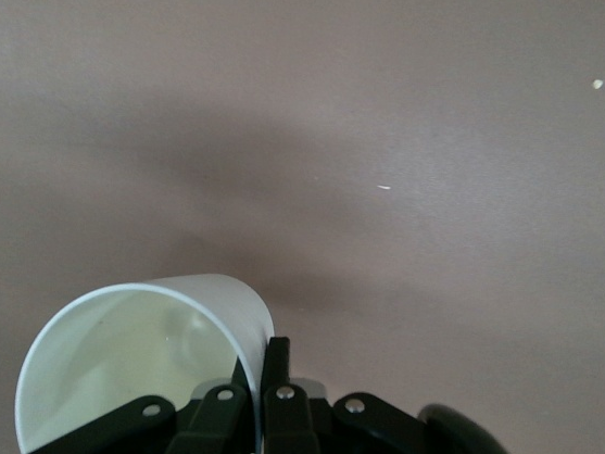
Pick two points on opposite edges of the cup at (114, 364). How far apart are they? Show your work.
Actual span: about 7.5 cm
Edge pixels: (23, 364), (262, 365)
Apparent span = sqrt((262 - 23)^2 + (365 - 364)^2) = 239 px
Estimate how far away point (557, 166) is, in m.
0.230
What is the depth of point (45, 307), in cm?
26.1
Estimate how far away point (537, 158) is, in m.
0.231
